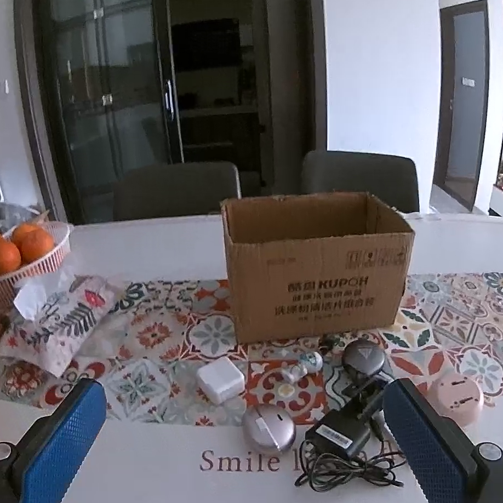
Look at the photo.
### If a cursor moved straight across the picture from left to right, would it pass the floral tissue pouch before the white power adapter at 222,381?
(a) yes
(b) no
a

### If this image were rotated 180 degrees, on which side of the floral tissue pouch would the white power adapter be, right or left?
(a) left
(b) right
a

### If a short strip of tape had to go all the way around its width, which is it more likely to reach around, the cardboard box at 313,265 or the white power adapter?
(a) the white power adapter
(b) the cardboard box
a

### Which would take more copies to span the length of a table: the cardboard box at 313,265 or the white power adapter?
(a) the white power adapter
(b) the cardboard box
a

